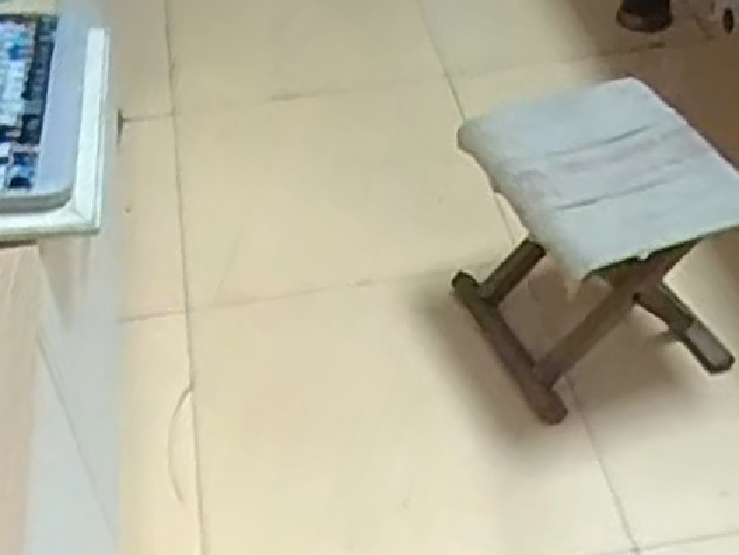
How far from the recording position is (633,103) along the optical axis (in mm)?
1422

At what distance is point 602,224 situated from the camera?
127.5cm

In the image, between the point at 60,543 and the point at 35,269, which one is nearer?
the point at 35,269

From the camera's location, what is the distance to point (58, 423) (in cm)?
120.7

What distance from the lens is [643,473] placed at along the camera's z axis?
1.403m

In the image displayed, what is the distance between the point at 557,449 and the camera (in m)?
1.443

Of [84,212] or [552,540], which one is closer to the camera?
[84,212]

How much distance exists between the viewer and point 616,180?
1.475m

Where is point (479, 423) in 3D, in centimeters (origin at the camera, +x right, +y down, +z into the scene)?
(14.9, 19.8, 146.7)

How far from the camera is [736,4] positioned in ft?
5.735

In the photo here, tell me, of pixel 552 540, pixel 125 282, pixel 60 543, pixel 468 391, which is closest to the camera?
pixel 60 543

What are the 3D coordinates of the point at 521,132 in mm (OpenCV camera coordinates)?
(202, -193, 1441)

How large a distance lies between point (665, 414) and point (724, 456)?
0.372 feet

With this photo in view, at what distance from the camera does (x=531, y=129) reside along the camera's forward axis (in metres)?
1.443

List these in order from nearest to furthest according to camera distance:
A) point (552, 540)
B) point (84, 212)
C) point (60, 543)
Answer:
point (84, 212)
point (60, 543)
point (552, 540)

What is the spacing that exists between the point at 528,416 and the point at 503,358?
0.108 meters

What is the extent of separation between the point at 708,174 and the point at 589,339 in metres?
0.272

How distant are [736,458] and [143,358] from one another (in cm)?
87.1

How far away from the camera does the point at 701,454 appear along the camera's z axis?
1429 mm

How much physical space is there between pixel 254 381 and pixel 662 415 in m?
0.578

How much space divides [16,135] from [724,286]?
3.308ft

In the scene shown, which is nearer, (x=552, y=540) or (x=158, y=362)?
(x=552, y=540)

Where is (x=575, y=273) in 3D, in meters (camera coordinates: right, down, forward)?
(0.242, -0.004, 1.275)
